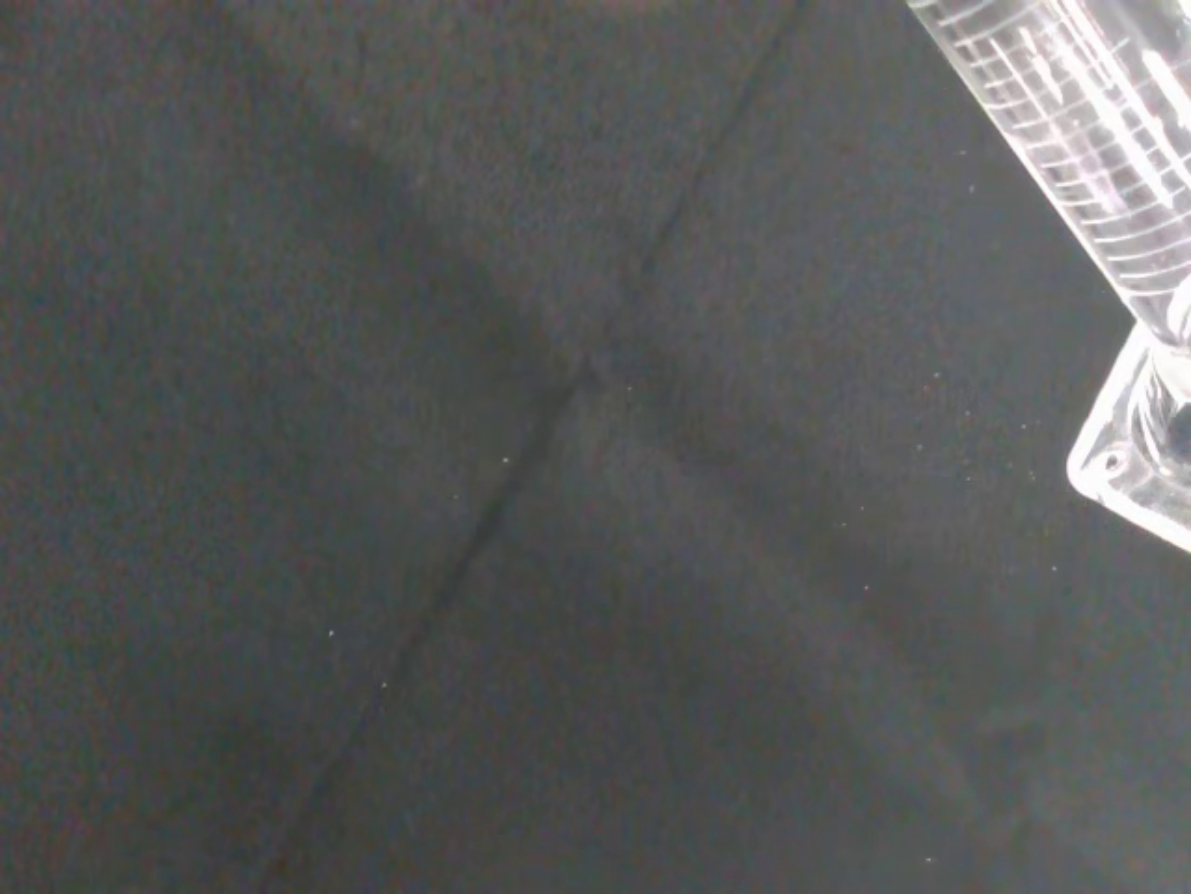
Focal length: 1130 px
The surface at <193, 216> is 0.00 metres above the table.
